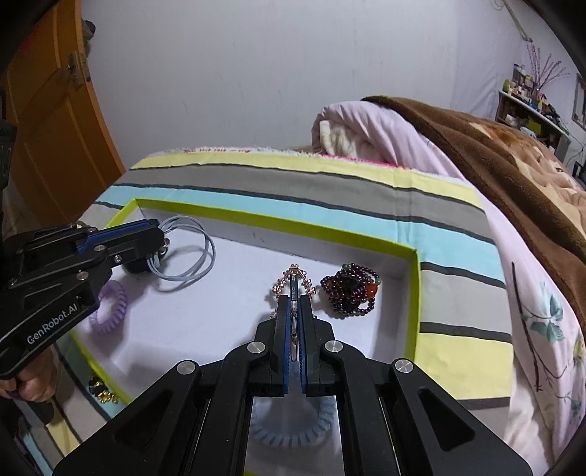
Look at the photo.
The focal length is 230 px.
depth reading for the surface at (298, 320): 10.5 cm
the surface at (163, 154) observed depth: 35.6 cm
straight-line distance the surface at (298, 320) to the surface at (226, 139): 121.2 cm
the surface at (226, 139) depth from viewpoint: 109.0 cm
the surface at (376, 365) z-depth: 7.1 cm
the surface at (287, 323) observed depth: 9.5 cm
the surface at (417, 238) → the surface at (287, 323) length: 14.0 cm
